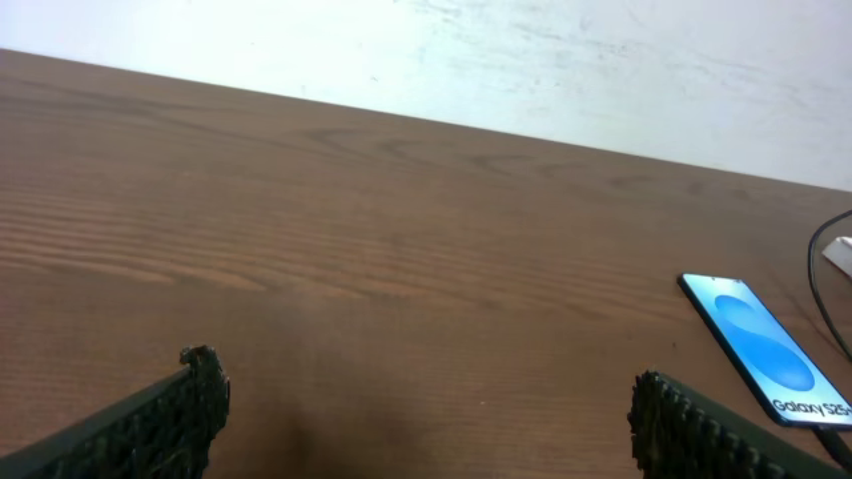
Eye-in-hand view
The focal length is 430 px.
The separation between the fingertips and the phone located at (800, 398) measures 378 mm.
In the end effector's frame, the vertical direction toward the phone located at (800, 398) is down.
